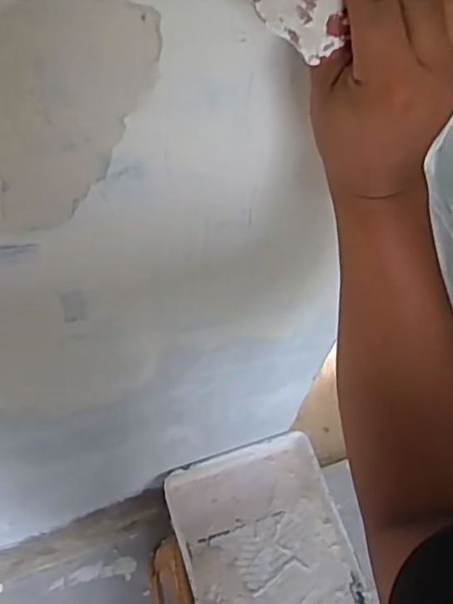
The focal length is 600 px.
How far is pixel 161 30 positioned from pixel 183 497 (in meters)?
0.927

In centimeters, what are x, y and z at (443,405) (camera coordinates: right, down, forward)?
(13.2, 6.3, 36.9)

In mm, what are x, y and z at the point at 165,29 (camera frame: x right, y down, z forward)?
(-32, -142, 311)

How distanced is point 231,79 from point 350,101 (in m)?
0.100

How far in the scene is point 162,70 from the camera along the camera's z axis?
33.2 centimetres

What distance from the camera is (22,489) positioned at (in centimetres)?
85.8

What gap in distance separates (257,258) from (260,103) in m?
0.174

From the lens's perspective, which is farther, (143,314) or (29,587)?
(29,587)

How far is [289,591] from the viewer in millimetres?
1009

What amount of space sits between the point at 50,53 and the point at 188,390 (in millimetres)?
501

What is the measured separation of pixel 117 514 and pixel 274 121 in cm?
98.5

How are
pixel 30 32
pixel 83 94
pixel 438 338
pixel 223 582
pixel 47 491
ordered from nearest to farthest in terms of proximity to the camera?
1. pixel 30 32
2. pixel 83 94
3. pixel 438 338
4. pixel 47 491
5. pixel 223 582

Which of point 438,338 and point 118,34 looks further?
point 438,338

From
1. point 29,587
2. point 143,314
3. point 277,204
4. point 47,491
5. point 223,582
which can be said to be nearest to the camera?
point 277,204

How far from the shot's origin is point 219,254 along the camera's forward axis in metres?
0.511

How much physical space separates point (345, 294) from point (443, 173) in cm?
46.0

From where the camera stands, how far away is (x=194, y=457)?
1.009 m

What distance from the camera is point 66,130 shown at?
343 millimetres

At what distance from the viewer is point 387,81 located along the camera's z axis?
0.265 meters

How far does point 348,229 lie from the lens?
0.356m

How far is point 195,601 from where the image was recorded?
38.03 inches

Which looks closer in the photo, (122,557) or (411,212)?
(411,212)

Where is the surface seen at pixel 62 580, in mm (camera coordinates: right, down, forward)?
(-371, 631, 1385)
